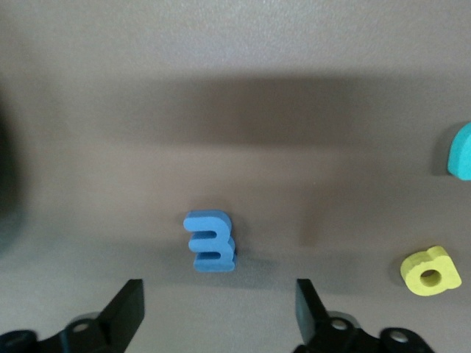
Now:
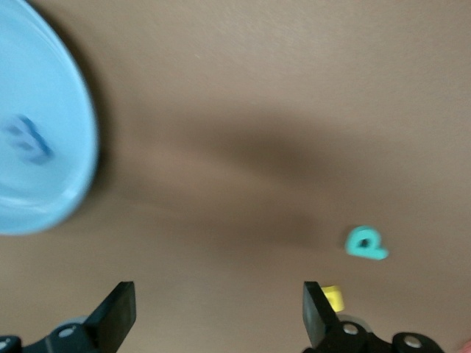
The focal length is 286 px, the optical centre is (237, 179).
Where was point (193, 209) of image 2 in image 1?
[161, 184]
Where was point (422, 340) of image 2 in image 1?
on the gripper
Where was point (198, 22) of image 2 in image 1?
out of view
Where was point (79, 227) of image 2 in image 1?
[20, 256]
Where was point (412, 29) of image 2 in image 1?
out of view
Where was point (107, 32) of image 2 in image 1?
out of view
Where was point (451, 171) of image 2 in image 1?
out of view
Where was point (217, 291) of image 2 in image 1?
[244, 300]
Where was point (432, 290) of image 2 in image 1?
out of view
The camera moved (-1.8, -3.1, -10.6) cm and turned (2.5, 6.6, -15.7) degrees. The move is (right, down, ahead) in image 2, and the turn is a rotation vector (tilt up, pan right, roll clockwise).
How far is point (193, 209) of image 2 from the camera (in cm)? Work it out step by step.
Same point in image 1: (161, 184)
Lens distortion: small
Without the rotation = (161, 184) rotated by (-2.5, -6.6, 15.7) degrees = (125, 171)
Parallax in x = 125 - 193 = -68 px
Pixels from centre = 125 - 237 = -112 px
Depth = (focal length * move right - pixels from centre * move ahead) / parallax = (286 * (-1.8) - (-112) * (-10.6)) / (-68) = (-514.8 - 1187.2) / (-68) = -1702 / (-68) = 25.0 cm
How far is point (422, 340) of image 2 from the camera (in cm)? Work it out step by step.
Same point in image 1: it moves with the camera, so can't triangulate
Depth ≈ 9.4 cm
